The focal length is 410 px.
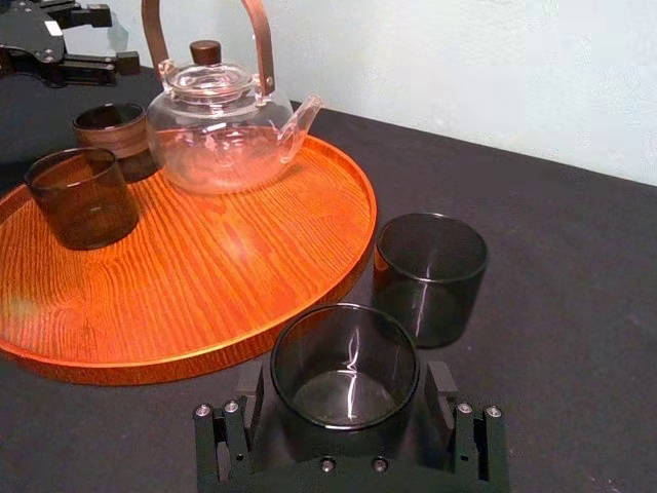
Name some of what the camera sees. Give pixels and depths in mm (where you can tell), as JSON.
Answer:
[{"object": "edge glass", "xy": [112, 124]}, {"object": "spare glass", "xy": [431, 271]}, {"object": "tray", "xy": [206, 278], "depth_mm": 300}]

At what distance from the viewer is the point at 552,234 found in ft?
1.107

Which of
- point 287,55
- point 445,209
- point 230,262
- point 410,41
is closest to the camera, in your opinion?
point 230,262

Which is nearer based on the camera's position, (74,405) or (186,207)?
(74,405)

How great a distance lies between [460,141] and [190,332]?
1.227ft

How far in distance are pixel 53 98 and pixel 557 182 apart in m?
0.717

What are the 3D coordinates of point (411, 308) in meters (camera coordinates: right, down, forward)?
(0.047, 0.033, 0.236)

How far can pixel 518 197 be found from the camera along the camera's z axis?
0.382 m

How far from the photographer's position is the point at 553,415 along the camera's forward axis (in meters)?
0.216

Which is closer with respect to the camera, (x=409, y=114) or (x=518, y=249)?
(x=518, y=249)

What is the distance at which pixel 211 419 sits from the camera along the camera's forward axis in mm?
147

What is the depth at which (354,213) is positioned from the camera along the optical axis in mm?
361

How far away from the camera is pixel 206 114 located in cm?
35.2

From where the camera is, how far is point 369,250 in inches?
12.30

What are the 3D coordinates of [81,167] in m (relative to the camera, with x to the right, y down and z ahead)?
(-0.217, -0.074, 0.349)

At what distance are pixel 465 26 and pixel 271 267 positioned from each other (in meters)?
0.329

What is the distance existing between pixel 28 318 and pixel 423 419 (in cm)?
26.4

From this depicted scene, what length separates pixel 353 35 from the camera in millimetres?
496
